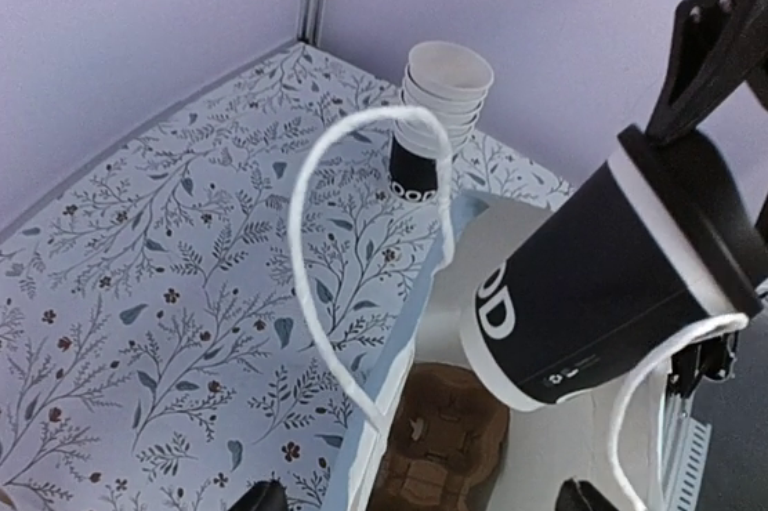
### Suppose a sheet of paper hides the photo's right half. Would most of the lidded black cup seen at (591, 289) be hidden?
Yes.

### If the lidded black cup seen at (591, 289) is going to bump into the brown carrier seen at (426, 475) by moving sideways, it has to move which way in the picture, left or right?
Left.

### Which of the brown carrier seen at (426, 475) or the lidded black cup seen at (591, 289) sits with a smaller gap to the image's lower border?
The brown carrier.

